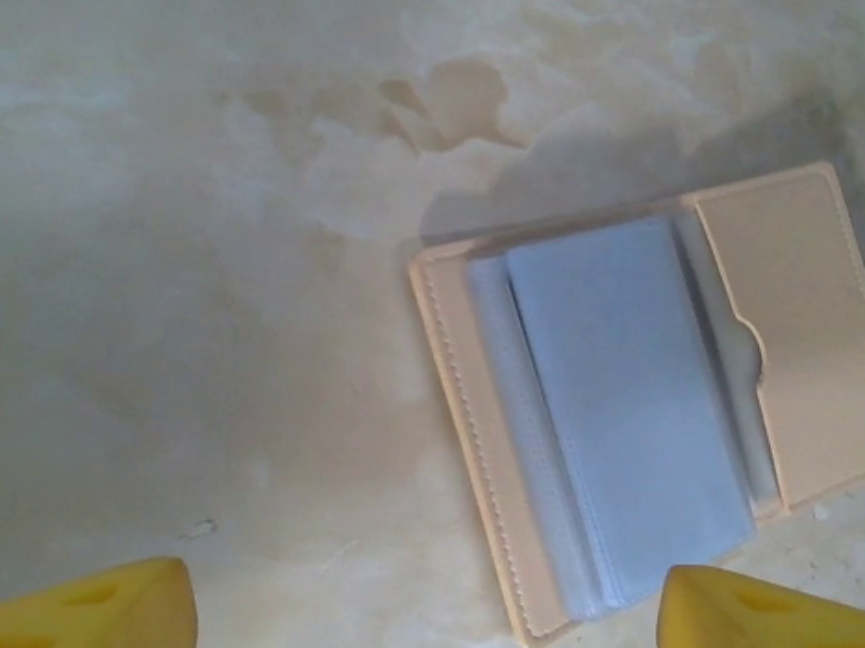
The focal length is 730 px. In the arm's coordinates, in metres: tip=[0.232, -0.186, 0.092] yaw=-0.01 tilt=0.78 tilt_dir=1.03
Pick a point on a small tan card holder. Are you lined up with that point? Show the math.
Small tan card holder: pixel (793, 276)
Going straight down, the gripper lands at: (268, 547)
Error right in the picture ≈ 0.162 m
Error up in the picture ≈ 0.081 m
Picture right, in the arm's axes = (cos(yaw), sin(yaw)) = (cos(-0.01), sin(-0.01)) = (1.000, -0.010)
Picture up, in the arm's axes = (-sin(yaw), cos(yaw)) = (0.010, 1.000)
Move = error right × picture right + error up × picture up = 0.162 × (1.000, -0.010) + 0.081 × (0.010, 1.000) = (0.163, 0.079) m
Target = tip + move = (0.232, -0.186) + (0.163, 0.079) = (0.395, -0.107) m
Length of the move = √(0.163² + 0.079²) = 0.181 m
Lined up (within 0.02 m)? 0.181 ≥ 0.02, so no
